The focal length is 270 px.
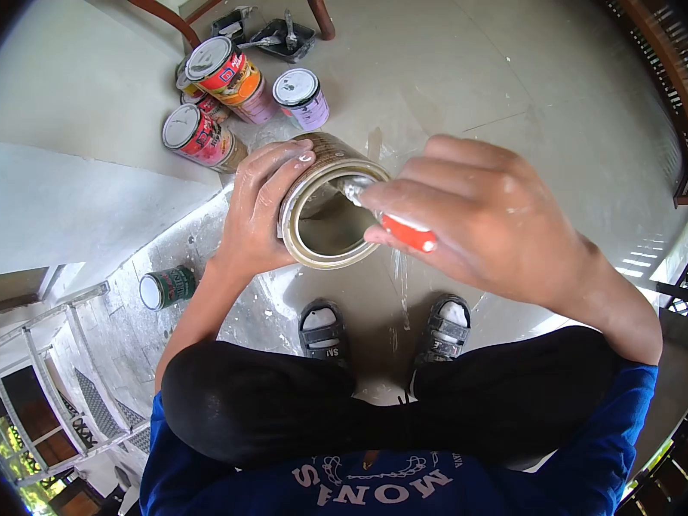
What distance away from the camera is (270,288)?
0.633 m

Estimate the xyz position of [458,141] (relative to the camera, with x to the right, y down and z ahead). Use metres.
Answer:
(0.058, -0.059, 0.116)

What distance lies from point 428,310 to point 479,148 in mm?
532

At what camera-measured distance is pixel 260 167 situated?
7.00 inches

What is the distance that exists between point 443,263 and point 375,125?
0.550 m

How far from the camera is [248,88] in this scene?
0.440 m

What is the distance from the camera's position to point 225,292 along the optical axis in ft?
0.840

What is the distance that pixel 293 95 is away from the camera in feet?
1.477

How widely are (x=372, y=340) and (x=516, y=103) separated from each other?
75.1cm

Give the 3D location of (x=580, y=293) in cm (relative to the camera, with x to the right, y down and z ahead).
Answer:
(13.6, 2.0, 10.6)

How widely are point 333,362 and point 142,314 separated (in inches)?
28.58

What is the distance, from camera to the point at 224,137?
0.481m

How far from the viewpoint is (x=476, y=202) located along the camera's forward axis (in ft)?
0.326

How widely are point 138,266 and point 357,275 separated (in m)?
0.745

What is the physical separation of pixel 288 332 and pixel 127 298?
2.232ft

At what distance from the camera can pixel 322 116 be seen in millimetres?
545

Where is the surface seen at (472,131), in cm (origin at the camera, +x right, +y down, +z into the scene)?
(31.5, -31.3, 54.4)

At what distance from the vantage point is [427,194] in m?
0.111
